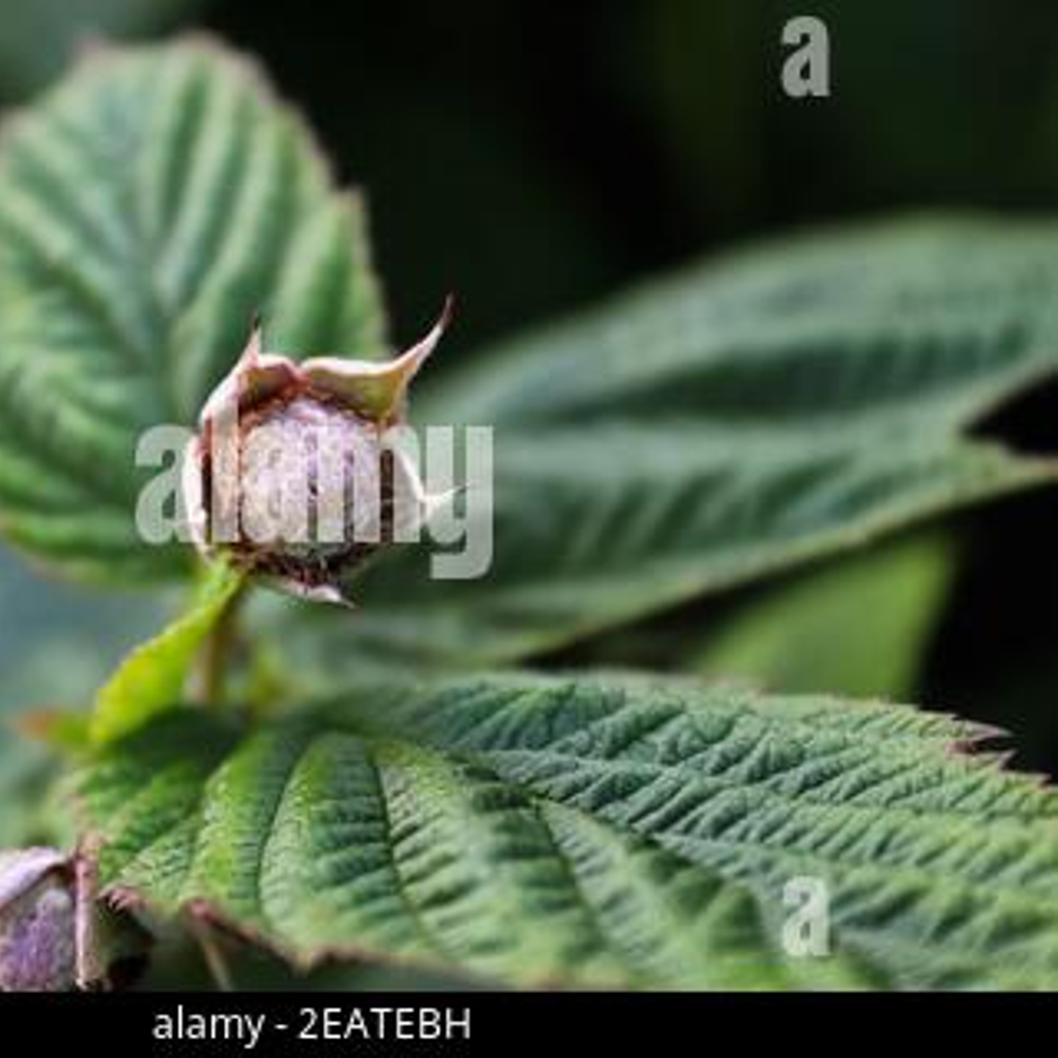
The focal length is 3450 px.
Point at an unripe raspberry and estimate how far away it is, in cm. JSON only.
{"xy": [305, 467], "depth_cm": 15.8}
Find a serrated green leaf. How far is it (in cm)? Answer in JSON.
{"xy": [133, 285], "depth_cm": 19.5}
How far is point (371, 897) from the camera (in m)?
0.15
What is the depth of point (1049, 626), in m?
0.24
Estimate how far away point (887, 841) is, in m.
0.15
